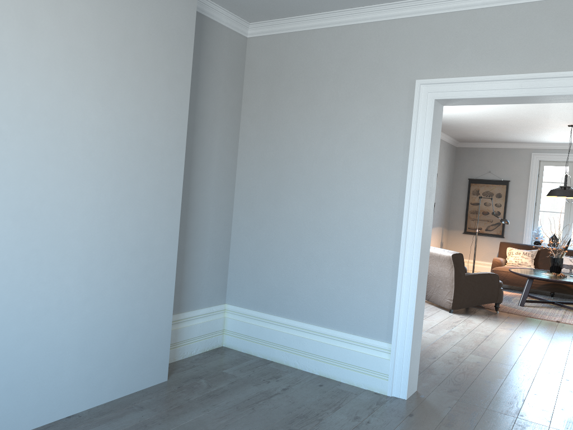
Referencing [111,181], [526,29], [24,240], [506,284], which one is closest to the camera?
[24,240]

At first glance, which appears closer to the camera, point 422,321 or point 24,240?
point 24,240

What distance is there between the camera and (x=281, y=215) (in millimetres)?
4023

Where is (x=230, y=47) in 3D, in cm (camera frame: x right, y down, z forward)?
(-46, -135, 408)

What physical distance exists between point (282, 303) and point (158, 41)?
216 cm

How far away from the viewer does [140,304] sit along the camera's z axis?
10.3ft

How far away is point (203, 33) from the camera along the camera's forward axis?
379 cm

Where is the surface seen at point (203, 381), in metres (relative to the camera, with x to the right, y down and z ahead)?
(-0.57, 1.18, 3.44)

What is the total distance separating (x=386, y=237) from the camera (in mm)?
3537

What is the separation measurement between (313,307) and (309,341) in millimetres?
260

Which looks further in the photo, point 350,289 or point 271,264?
point 271,264

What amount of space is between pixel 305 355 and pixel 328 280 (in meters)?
0.61

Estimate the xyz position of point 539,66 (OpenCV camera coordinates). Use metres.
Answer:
(1.55, -0.89, 3.04)

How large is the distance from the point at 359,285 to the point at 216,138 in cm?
163

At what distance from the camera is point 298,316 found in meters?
3.92

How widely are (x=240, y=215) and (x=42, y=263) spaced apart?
191 cm

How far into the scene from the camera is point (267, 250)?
4.09 m

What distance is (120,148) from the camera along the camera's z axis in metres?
2.91

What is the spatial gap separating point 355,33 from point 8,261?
276 centimetres

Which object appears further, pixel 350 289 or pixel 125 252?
pixel 350 289

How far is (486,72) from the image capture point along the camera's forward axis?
10.5 ft

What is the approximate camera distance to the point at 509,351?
4.85 metres

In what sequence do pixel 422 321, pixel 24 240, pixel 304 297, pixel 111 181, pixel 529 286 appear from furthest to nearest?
1. pixel 529 286
2. pixel 304 297
3. pixel 422 321
4. pixel 111 181
5. pixel 24 240
